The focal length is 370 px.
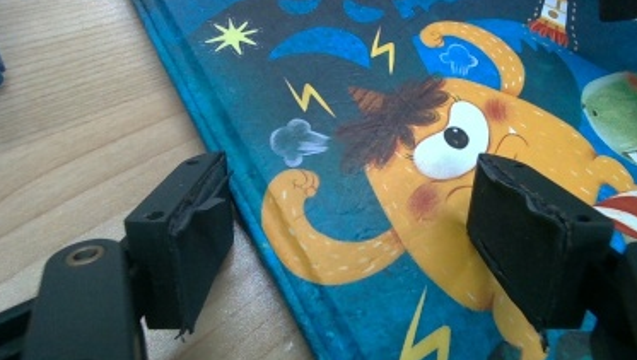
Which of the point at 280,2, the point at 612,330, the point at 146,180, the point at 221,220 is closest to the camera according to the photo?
the point at 612,330

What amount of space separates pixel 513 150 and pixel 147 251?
109 mm

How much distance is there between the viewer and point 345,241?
0.099 metres

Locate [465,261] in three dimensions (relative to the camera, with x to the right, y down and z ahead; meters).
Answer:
(0.040, 0.022, 0.099)

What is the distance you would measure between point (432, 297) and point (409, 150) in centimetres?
4.4

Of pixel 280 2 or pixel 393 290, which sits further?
pixel 280 2

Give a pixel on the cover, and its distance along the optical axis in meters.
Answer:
(376, 82), 0.125 meters

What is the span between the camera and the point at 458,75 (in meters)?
0.131

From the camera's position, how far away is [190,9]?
5.16 inches

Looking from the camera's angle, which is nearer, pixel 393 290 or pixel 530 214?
pixel 530 214

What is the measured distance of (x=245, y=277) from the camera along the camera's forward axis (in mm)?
98

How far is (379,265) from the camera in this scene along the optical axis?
9.7 centimetres

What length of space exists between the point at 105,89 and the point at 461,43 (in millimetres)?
127

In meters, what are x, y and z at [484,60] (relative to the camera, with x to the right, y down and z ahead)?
(0.062, -0.045, 0.137)

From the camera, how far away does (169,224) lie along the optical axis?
2.57 inches

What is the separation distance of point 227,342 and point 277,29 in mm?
102

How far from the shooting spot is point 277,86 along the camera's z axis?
0.392 feet

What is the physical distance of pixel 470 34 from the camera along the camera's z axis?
14.3cm
